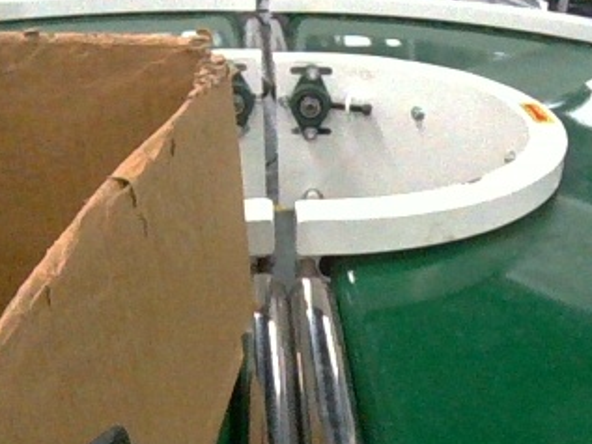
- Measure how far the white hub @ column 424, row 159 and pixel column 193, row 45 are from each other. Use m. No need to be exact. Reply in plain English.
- In the real scene, the white hub @ column 424, row 159 and pixel column 193, row 45 are separated by 0.69 m, point to point.
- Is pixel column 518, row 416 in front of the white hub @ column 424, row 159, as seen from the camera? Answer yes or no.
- Yes.
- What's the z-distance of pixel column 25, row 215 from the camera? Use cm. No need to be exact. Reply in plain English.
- The z-distance from the camera to pixel column 25, row 215 is 45 cm.
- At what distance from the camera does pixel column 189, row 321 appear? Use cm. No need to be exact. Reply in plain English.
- From the viewpoint of this photo, pixel column 189, row 321 is 33 cm away.
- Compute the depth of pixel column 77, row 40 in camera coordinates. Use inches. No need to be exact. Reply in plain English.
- The camera sees pixel column 77, row 40 at a depth of 16 in.
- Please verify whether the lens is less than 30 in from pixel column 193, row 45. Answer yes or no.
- Yes.
